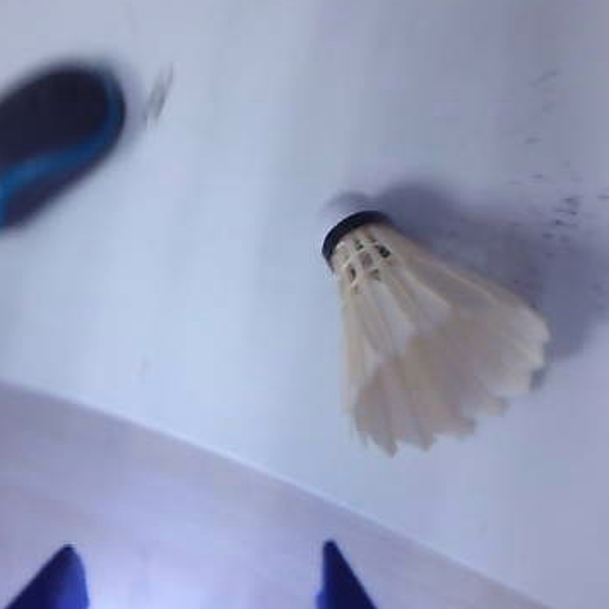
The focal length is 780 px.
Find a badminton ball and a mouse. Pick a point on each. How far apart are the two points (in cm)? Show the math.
Badminton ball: pixel (442, 346), depth: about 24.6 cm
Mouse: pixel (47, 132), depth: about 34.6 cm
Offset in the image plane: about 17.5 cm
Depth offset = 34.6 - 24.6 = 10.0 cm
Total distance = sqrt(offset in the image plane^2 + depth offset^2) = sqrt(17.5^2 + 10.0^2) = 20.2 cm
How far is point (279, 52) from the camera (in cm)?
32.8
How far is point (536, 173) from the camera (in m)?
0.259
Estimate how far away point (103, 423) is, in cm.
40.0
